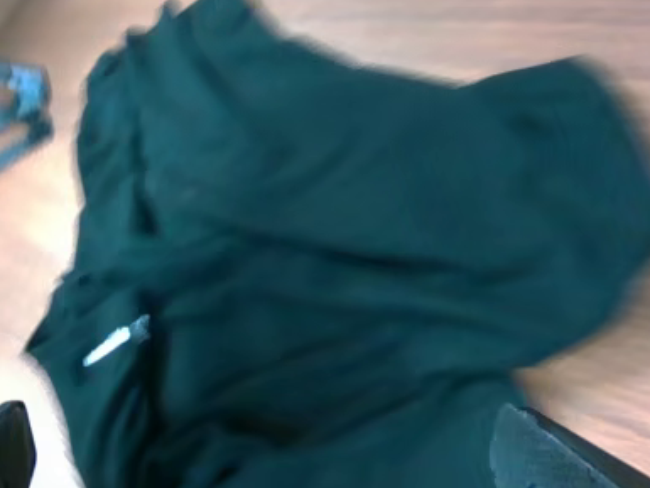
what is distance of the garment at (350,249) to the camera 0.340 metres
Give me the range from the camera to point (544,63). 0.366 metres
What's the z-distance of point (259,213) from the camera? 0.372 metres
Depth of point (497,97) from the viewer? 0.350 metres
Which of these is closer to the viewer: point (166,132) or point (487,416)? point (487,416)
Is point (191,379) farther from the camera than point (557,336)? yes
